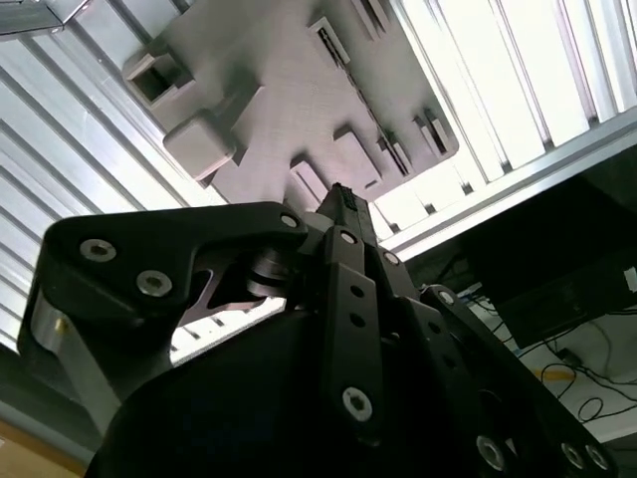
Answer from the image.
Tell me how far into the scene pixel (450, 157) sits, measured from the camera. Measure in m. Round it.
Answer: Pixel (450, 157) sits about 0.35 meters away.
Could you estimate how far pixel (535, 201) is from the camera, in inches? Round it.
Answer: Close to 49 inches.
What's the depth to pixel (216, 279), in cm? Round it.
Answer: Approximately 10 centimeters.
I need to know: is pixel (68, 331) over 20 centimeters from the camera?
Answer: No
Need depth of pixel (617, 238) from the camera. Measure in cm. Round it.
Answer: The depth is 97 centimeters.
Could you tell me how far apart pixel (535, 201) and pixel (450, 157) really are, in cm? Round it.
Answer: That's roughly 107 centimeters.
